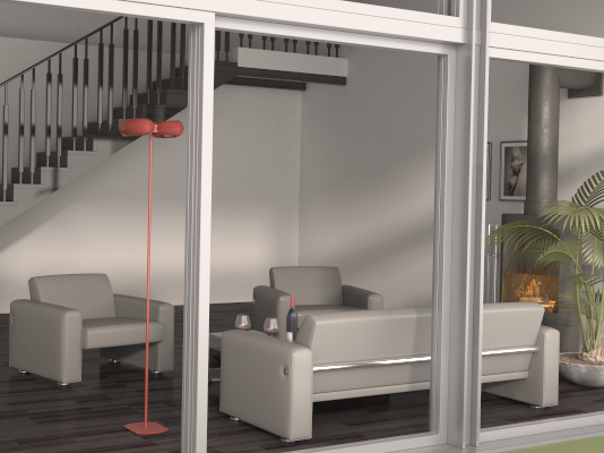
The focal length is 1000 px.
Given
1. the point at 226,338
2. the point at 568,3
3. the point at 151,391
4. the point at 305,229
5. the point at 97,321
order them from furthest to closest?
the point at 305,229
the point at 568,3
the point at 97,321
the point at 151,391
the point at 226,338

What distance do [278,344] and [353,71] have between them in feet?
22.3

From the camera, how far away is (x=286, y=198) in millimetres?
12822

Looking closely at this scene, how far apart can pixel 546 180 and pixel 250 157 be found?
481 centimetres

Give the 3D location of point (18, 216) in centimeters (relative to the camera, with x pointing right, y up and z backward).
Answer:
(-311, 11, -1094)

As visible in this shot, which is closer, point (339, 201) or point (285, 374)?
point (285, 374)

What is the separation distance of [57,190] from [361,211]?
350 cm

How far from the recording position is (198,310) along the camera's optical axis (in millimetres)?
4639

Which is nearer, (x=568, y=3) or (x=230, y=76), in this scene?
(x=568, y=3)

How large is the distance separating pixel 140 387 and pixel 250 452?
186 cm

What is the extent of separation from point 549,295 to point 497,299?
884 millimetres

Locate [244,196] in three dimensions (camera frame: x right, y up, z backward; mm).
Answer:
(-713, 375, -12482)

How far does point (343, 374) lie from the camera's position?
5812 mm

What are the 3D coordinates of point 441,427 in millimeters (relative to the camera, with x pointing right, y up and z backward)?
(770, -1108, -5569)

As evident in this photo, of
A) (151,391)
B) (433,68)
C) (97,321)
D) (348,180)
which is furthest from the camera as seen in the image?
(348,180)

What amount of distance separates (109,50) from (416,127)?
3394mm

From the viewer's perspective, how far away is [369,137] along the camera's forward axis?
11655 millimetres

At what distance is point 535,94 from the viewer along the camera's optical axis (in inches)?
338

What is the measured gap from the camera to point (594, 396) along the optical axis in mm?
7101

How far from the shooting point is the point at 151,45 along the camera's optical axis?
10645 mm

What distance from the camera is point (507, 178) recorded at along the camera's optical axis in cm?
976

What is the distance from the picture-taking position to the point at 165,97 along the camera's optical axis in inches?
424

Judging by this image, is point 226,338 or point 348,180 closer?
point 226,338
